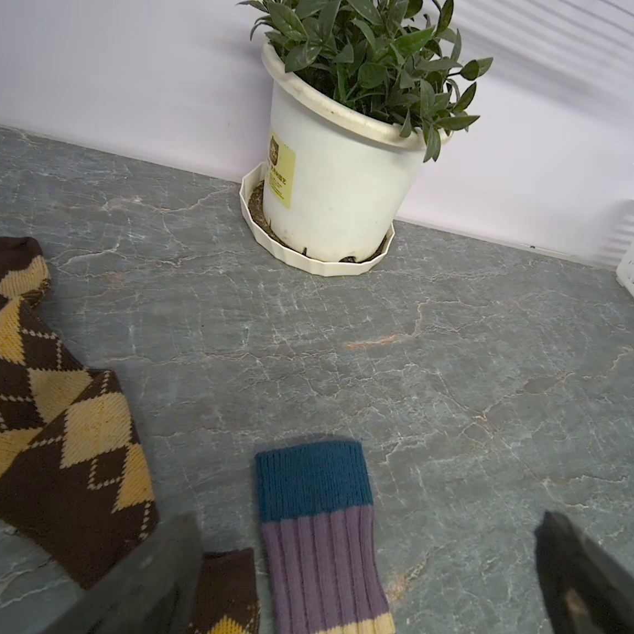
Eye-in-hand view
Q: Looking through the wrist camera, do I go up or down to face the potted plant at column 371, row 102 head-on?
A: up
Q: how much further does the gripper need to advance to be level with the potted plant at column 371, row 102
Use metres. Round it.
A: 0.24 m
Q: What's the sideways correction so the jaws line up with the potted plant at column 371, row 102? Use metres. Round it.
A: 0.01 m to the right
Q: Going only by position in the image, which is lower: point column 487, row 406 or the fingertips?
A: the fingertips
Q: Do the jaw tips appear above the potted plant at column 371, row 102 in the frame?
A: no
